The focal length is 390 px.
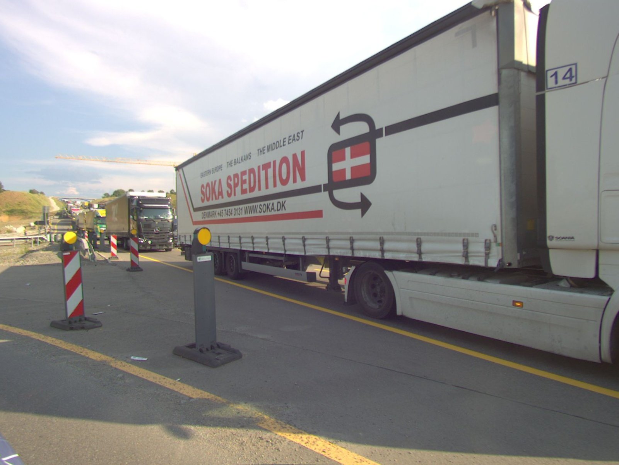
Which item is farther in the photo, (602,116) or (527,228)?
(527,228)

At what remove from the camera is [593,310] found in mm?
3741

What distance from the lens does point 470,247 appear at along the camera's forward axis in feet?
15.7

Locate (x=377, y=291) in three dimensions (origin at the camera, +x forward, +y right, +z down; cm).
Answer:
(634, 109, 93)

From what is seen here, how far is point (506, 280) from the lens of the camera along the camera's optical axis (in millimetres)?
4779

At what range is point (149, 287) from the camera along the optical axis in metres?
10.1

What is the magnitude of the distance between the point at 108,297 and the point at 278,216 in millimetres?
4424

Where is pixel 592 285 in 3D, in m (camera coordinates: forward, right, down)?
(4.14, 2.87, 0.53)

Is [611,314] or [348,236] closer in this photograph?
[611,314]

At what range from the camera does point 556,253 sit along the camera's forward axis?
13.6ft

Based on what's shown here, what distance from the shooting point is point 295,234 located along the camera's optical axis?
26.4 ft

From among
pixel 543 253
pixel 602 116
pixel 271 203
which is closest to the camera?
pixel 602 116

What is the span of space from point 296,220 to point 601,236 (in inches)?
200

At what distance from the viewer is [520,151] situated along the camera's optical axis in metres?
4.86

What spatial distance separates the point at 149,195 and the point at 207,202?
1705cm

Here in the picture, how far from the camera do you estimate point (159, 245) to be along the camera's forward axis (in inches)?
984

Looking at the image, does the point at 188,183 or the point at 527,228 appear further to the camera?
the point at 188,183

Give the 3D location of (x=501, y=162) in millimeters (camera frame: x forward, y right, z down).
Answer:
(4635, 2219, -795)

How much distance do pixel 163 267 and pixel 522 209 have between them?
1384 cm

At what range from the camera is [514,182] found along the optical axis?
16.0ft

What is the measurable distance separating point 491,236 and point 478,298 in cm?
71

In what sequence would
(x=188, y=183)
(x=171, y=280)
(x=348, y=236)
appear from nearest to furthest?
(x=348, y=236) < (x=171, y=280) < (x=188, y=183)

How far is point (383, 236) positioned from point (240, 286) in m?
5.37
